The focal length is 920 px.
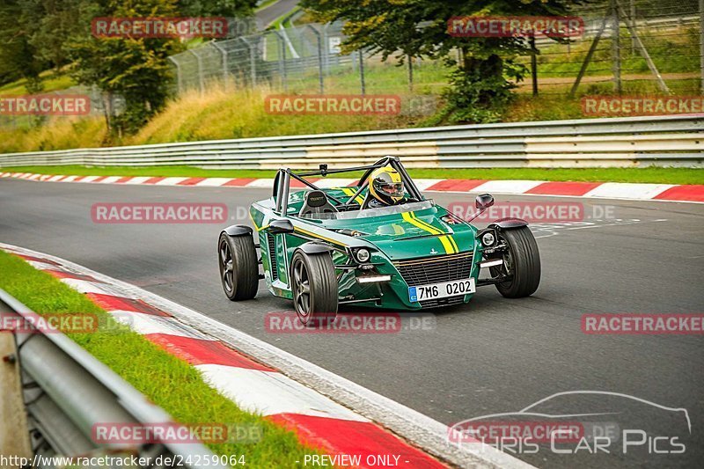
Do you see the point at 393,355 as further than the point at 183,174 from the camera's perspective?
No

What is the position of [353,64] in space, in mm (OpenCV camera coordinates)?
(39, -5078, 27453)

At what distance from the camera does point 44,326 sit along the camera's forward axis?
11.1ft

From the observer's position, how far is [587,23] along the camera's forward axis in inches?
747

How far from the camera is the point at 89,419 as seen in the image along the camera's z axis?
107 inches

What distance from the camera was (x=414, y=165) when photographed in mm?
20969

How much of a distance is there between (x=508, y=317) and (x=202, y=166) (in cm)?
2288

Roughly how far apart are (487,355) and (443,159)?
47.0 ft

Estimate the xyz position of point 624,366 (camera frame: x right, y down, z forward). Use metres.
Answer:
(1.64, 0.80, 5.53)

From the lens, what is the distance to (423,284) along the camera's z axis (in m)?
7.12

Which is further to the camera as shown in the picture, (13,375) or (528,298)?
(528,298)

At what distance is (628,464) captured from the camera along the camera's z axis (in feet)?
13.1

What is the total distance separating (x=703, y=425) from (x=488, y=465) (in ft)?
3.58

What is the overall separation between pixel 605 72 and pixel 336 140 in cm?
679

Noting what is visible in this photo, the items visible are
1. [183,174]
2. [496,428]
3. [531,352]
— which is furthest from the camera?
[183,174]

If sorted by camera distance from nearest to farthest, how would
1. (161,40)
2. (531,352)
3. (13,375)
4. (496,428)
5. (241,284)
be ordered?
(13,375)
(496,428)
(531,352)
(241,284)
(161,40)

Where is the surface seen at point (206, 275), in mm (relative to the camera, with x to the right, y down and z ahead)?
(-1699, 482, 10711)

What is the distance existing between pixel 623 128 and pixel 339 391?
38.7ft

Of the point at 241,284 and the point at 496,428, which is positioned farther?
the point at 241,284

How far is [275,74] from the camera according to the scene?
3078 centimetres

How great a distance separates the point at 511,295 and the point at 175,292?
3.80 meters

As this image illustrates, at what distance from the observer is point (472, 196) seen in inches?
620

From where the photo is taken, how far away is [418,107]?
2383 centimetres
